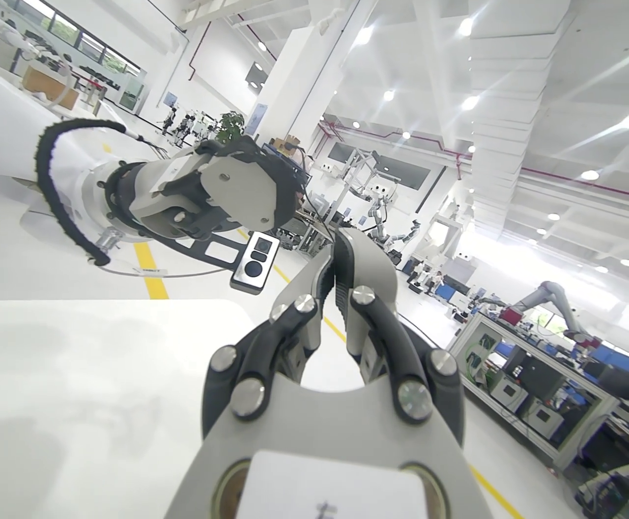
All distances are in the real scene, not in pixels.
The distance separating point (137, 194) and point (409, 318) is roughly 14.9 ft.
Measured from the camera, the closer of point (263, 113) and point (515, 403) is point (515, 403).
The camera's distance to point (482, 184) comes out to 18.8 ft.
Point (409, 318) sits 13.6 ft from the camera.
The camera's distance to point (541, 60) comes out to 10.5 ft.
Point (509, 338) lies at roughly 8.4 ft from the camera.
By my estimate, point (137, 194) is 0.5 ft from the camera.
